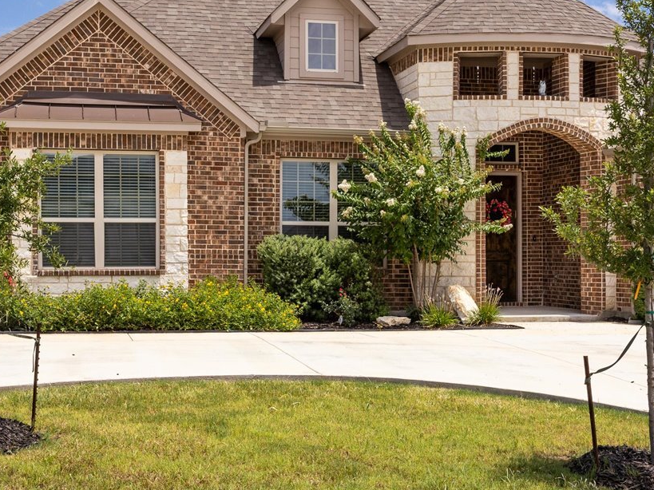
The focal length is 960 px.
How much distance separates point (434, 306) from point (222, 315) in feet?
12.6

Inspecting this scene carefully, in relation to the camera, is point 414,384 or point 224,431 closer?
point 224,431

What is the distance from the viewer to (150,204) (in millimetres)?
16859

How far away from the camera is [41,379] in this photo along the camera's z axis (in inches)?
407

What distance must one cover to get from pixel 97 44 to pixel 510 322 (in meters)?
9.01

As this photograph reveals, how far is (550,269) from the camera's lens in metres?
19.5

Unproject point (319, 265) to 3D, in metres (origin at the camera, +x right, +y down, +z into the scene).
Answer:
(-0.13, 0.35, 16.70)

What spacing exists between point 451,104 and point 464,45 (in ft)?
3.67

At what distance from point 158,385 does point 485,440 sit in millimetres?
3746

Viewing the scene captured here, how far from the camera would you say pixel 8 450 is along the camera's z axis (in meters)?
7.60

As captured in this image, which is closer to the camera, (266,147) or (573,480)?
(573,480)

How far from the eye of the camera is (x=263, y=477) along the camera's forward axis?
699cm

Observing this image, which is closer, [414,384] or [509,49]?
[414,384]

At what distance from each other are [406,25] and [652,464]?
15047mm

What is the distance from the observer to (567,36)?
17235mm

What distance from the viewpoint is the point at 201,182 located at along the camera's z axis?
56.1 ft

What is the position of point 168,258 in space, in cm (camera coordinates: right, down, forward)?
(-276, 22, 1678)

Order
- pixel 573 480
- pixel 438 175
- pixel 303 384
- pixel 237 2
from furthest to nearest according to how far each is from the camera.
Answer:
pixel 237 2
pixel 438 175
pixel 303 384
pixel 573 480

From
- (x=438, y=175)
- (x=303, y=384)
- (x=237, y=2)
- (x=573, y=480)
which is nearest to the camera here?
(x=573, y=480)

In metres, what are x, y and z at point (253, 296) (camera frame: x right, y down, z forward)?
(-1.22, 0.85, 16.04)

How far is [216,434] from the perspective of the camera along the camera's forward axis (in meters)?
8.14

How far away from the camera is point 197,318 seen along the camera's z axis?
15.6 meters

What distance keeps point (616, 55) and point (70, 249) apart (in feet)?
37.9
